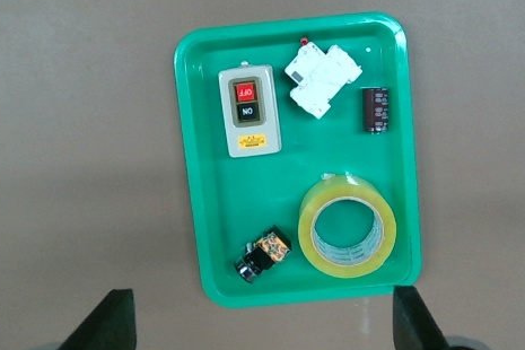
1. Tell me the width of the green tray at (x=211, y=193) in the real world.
0.264 m.
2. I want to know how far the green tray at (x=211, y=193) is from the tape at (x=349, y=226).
0.173 m.
